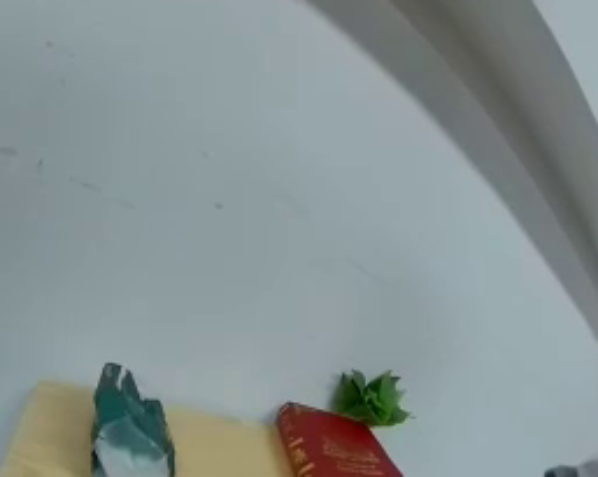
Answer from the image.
Say which is nearer to the lens: pixel (373, 366) or pixel (98, 396).
pixel (98, 396)
Is pixel (59, 219) farther from the camera than pixel (459, 440)?
No.
In this picture, how far from the camera is pixel (489, 292)? (in inches) Number only.
28.0
What depth does the camera see pixel (180, 133) at? (in inches) Number only.
18.5
Let me know the depth of pixel (471, 392). (in inches) Number only.
29.6
